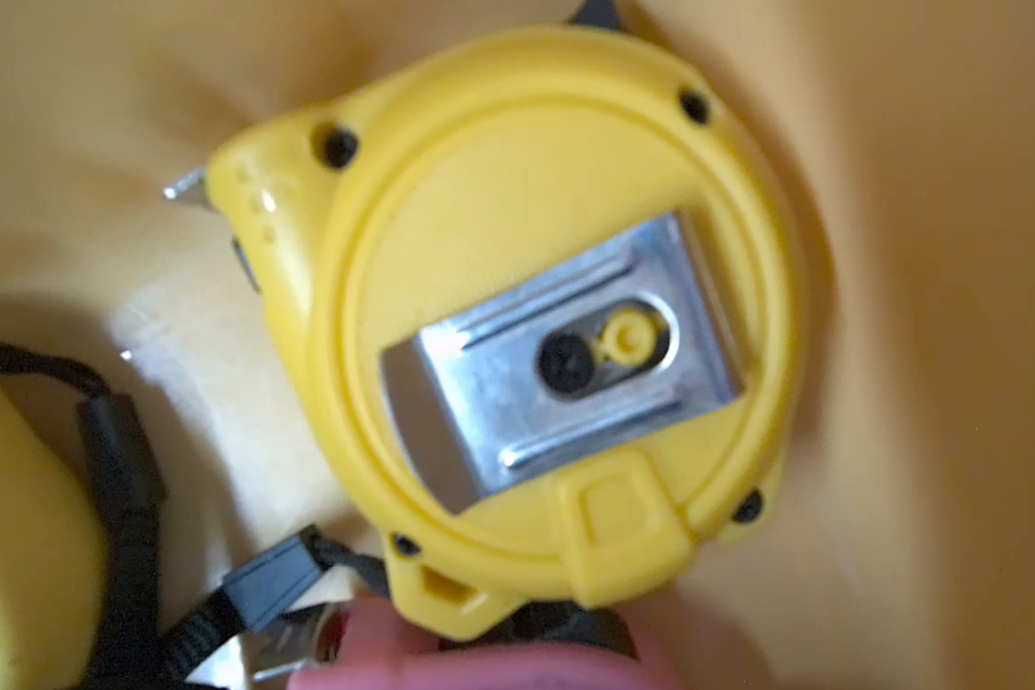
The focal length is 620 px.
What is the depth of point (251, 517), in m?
0.098
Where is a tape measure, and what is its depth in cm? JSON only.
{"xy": [514, 233], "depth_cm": 6.6}
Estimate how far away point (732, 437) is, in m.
0.073
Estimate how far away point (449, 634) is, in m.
0.077
